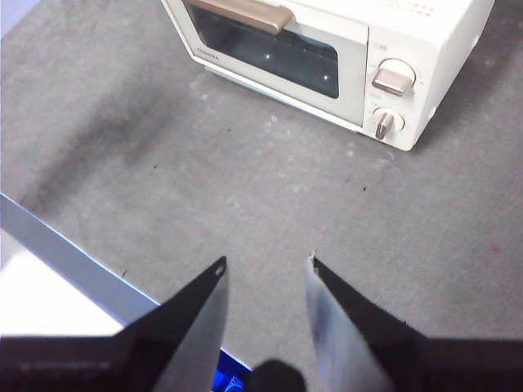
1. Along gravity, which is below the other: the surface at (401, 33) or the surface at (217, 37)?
The surface at (217, 37)
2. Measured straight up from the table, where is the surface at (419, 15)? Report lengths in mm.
206 millimeters
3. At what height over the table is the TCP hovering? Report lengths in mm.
313 millimeters
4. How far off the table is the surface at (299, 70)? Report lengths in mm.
95 millimeters
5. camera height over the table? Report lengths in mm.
443 millimeters
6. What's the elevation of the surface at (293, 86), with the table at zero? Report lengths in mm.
61 millimeters
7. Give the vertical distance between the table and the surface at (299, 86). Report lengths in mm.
65 millimeters
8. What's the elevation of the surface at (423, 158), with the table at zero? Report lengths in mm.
0 millimeters
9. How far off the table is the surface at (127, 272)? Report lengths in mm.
0 millimeters
